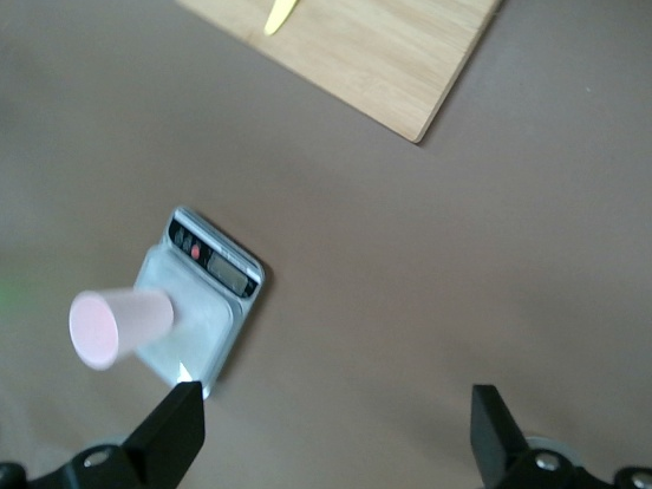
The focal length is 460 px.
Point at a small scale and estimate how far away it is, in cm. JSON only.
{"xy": [212, 279], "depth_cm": 52.9}
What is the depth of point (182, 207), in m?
0.54
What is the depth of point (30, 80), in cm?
64.2
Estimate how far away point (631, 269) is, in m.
0.39
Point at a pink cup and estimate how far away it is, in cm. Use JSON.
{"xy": [112, 323], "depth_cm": 45.8}
